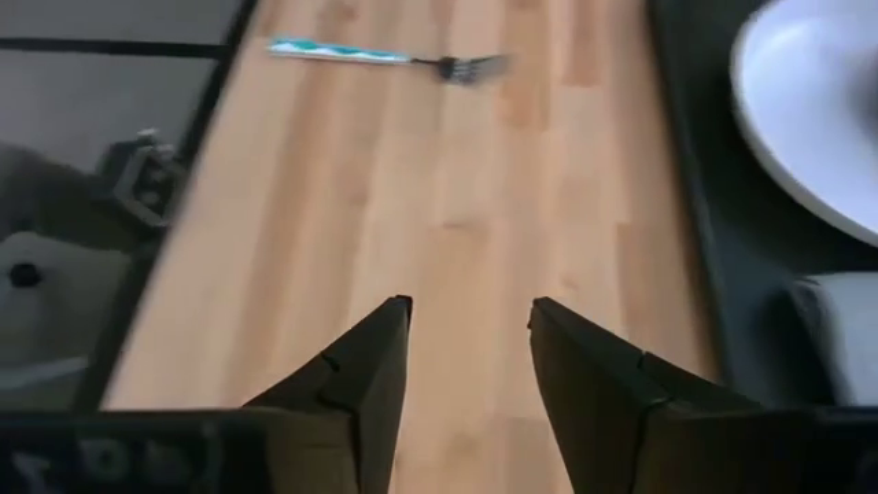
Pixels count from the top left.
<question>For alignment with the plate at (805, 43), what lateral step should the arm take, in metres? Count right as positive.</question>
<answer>0.290</answer>
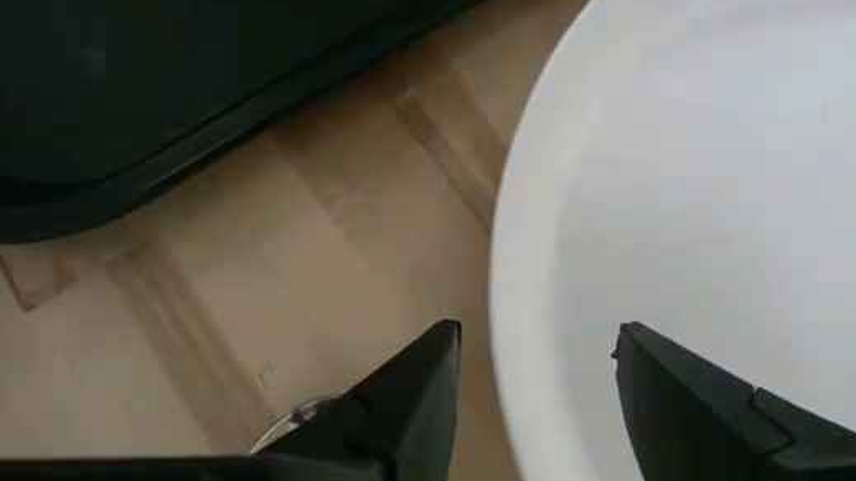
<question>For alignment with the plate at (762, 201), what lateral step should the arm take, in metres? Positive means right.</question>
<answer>0.072</answer>
